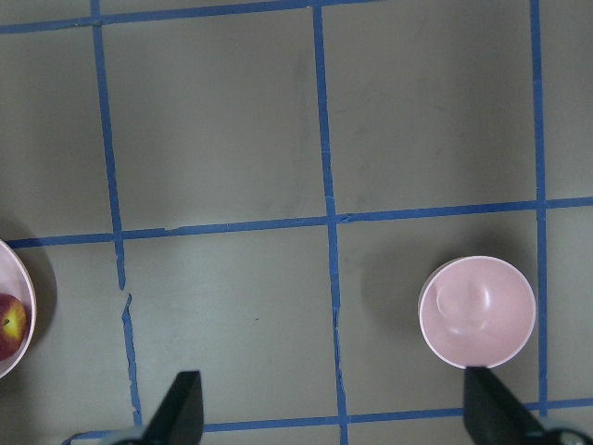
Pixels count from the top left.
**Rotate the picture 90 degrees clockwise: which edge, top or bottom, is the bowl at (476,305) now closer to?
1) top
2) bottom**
2

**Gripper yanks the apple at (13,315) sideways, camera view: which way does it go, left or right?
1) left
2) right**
2

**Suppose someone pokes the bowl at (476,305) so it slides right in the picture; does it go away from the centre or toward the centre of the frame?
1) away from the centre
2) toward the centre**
1

